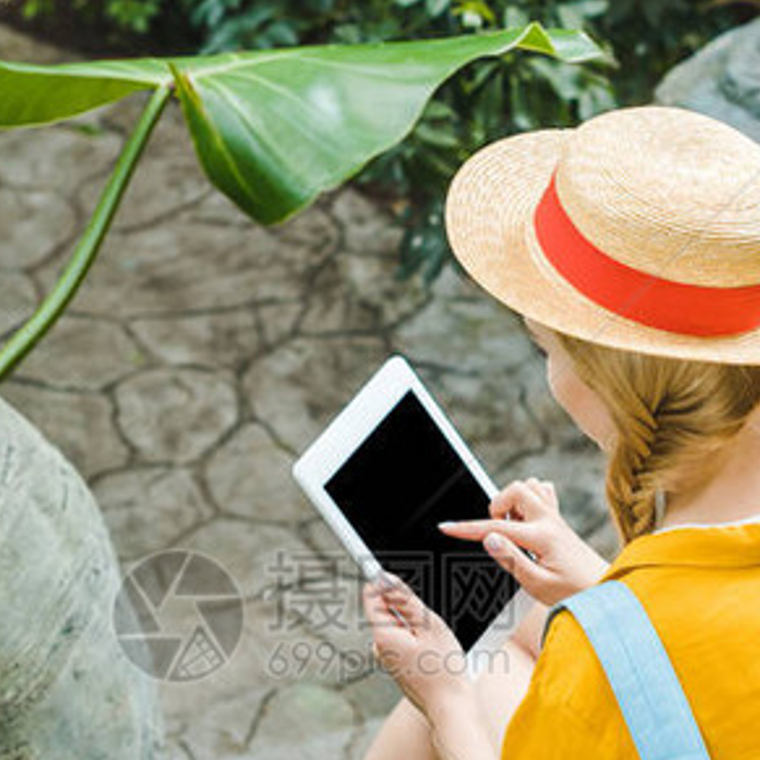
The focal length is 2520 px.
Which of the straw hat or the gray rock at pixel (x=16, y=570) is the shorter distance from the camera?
the straw hat

